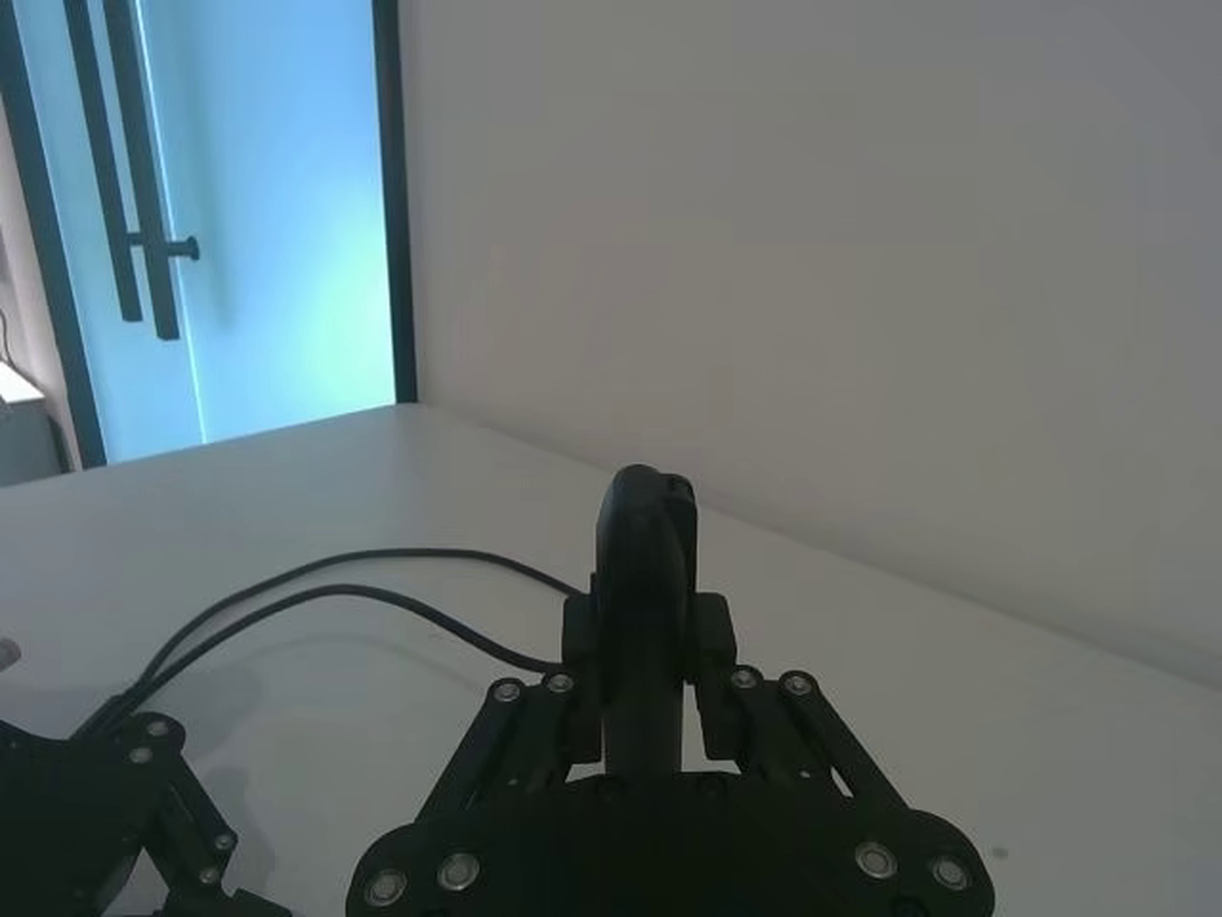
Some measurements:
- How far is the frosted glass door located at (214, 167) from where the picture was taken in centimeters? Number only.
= 109.3
